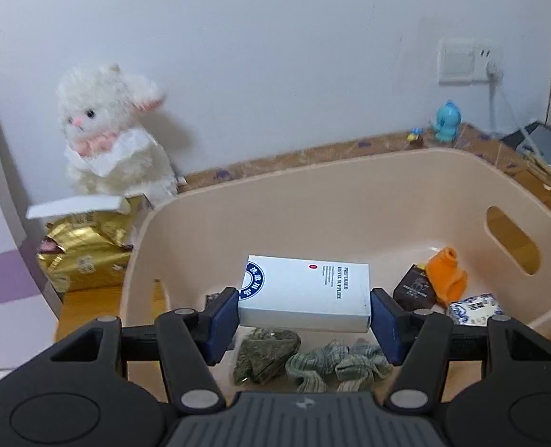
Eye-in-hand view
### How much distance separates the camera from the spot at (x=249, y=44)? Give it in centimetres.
About 47.4 cm.

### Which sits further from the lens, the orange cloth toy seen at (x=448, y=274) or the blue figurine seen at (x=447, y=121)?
The blue figurine.

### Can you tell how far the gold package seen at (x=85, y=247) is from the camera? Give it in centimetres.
About 35.5 cm.

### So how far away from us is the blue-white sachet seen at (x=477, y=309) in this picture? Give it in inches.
About 10.0 in.

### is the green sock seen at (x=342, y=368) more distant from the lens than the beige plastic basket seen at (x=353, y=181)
No.

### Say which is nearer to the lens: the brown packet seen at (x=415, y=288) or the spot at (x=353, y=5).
The brown packet seen at (x=415, y=288).

